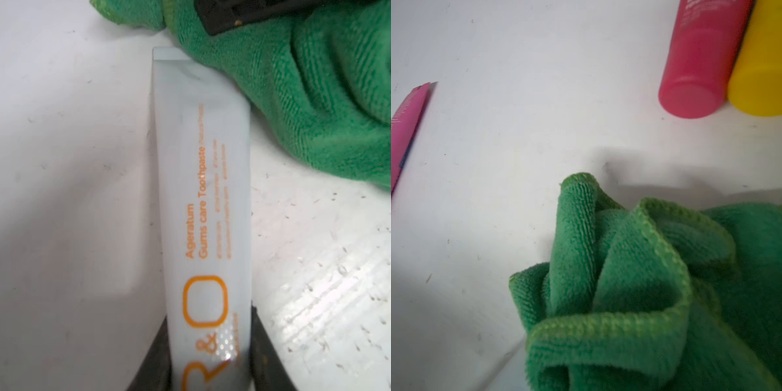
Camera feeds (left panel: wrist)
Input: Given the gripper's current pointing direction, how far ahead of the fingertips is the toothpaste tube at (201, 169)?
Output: ~16 mm.
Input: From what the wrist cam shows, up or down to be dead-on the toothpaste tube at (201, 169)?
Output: Up.
